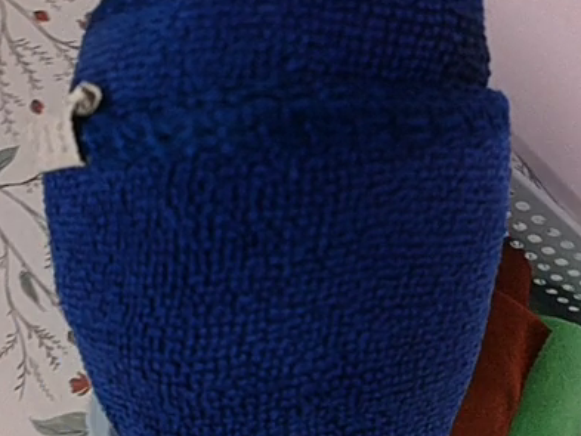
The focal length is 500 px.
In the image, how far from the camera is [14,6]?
0.846 ft

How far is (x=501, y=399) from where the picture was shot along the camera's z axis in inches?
9.86

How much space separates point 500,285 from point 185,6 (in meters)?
0.273

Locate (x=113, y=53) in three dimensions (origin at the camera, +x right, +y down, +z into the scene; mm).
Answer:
(-19, -17, 49)

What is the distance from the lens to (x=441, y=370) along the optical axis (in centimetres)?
6.1

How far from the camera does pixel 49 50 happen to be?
0.262 m

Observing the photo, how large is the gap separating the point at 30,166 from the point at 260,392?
0.243 metres

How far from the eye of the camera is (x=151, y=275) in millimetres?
49

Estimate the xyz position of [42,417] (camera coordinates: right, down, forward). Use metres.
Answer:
(-0.125, 0.105, 0.223)

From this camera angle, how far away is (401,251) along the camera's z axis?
5.4 centimetres

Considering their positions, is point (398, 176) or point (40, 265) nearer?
point (398, 176)

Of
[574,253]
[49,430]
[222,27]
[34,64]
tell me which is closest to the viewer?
[222,27]

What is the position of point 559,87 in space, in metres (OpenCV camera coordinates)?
(0.189, -0.087, 0.310)

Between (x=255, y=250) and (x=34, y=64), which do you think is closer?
(x=255, y=250)

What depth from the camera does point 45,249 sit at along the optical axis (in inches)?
9.52

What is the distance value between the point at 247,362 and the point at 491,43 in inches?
13.30

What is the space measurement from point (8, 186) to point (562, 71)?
352mm

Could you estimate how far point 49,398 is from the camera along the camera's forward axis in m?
0.227

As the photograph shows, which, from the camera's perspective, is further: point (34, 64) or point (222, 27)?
point (34, 64)

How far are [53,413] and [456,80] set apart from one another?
9.84 inches

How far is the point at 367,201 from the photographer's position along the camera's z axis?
51mm

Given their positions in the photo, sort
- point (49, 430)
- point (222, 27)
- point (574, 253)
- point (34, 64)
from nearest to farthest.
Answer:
1. point (222, 27)
2. point (49, 430)
3. point (34, 64)
4. point (574, 253)
